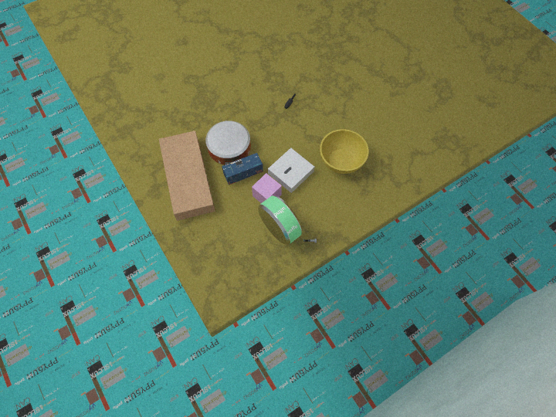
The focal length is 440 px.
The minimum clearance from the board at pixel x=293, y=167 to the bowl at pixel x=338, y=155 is 1.8 cm.
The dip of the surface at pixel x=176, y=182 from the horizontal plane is 0°.
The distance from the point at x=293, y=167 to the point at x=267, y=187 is 7.3 cm.
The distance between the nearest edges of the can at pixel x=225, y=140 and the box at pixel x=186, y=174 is 1.4 cm.
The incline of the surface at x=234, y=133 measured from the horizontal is 0°.
